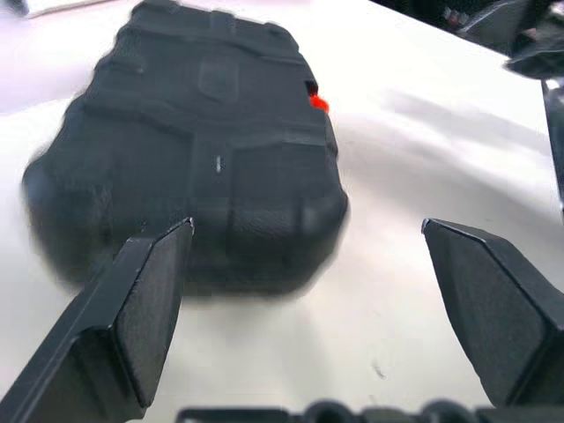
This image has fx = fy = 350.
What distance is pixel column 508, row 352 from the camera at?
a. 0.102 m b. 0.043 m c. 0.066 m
c
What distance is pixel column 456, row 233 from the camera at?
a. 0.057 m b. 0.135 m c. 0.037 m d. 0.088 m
d
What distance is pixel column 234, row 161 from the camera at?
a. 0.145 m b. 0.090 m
a
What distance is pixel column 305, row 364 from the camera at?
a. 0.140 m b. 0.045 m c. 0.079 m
a
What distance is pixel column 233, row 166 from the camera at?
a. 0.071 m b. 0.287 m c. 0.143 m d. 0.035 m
c
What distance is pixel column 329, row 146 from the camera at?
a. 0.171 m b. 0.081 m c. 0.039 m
a
